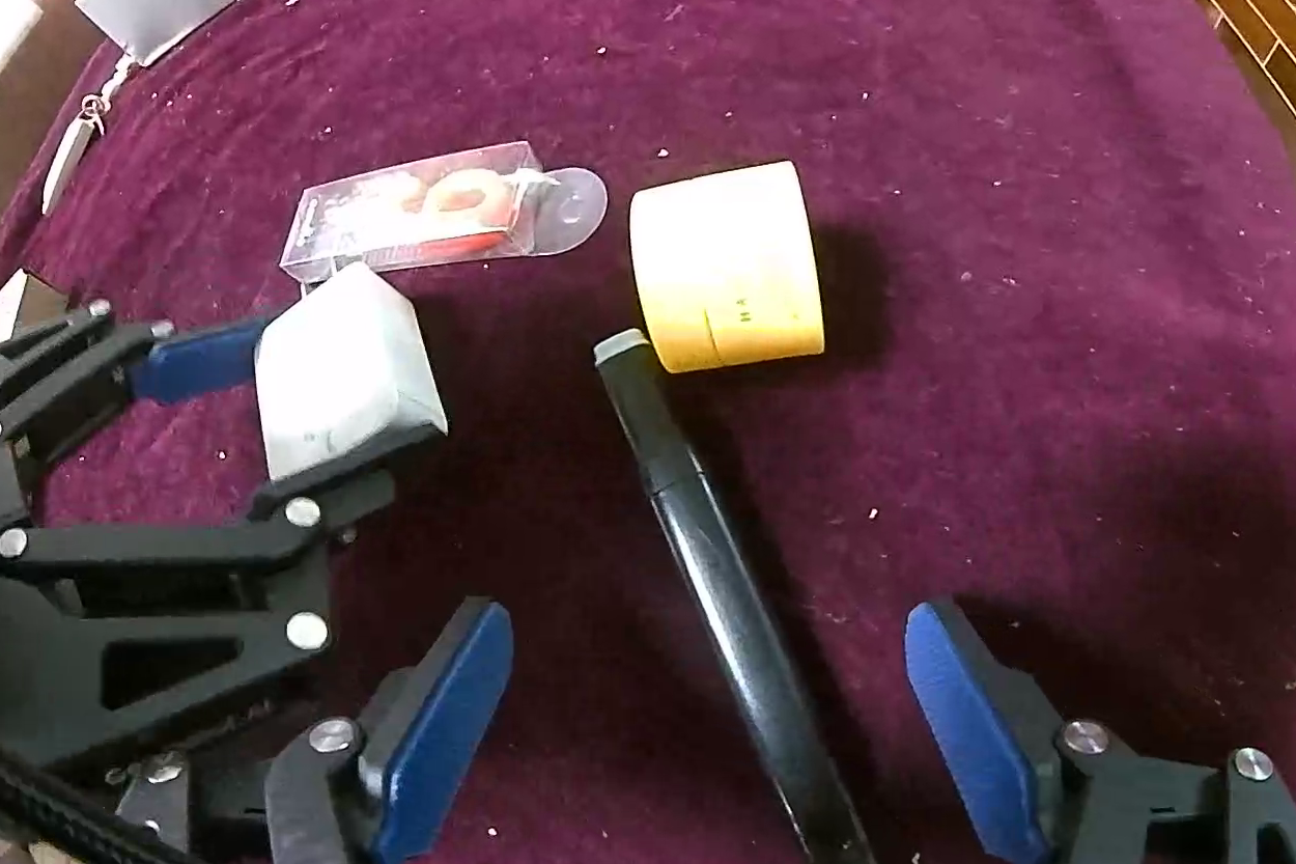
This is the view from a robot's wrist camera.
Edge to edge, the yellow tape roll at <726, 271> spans 3.3 cm.
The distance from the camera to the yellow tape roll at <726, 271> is 11.1 cm.
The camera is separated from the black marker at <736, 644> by 11.6 cm.
